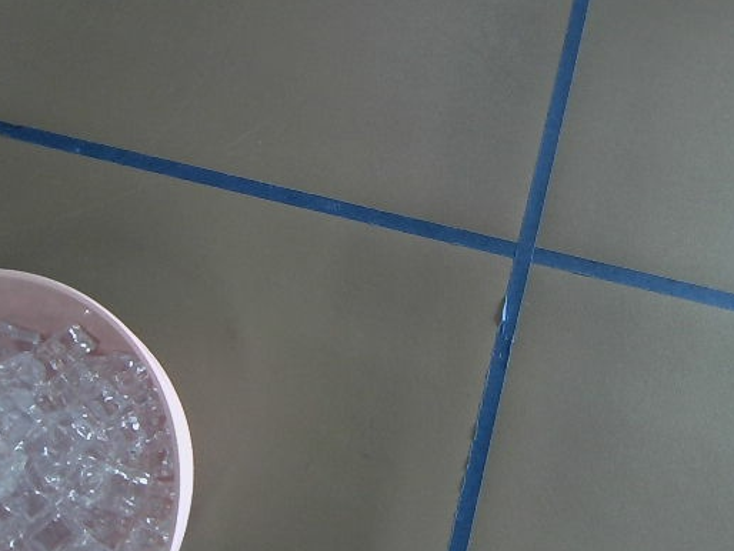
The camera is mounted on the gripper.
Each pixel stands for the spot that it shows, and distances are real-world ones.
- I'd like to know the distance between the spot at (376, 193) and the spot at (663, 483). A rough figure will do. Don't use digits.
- nine inches
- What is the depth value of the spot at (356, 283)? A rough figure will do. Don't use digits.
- sixteen inches
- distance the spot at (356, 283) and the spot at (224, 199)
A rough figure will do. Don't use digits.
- four inches
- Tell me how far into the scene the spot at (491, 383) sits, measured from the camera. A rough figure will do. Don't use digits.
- fifteen inches
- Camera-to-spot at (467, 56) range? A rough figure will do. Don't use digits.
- seventeen inches
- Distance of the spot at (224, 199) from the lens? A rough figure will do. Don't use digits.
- sixteen inches
